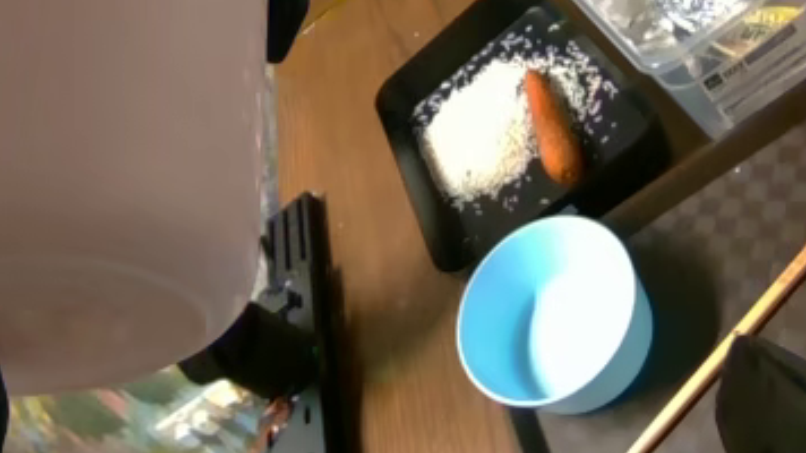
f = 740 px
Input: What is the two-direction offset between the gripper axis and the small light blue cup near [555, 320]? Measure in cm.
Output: Move the gripper 13.4 cm to the right and 23.4 cm down.
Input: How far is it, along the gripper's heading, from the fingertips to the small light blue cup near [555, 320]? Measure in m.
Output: Estimated 0.309 m.
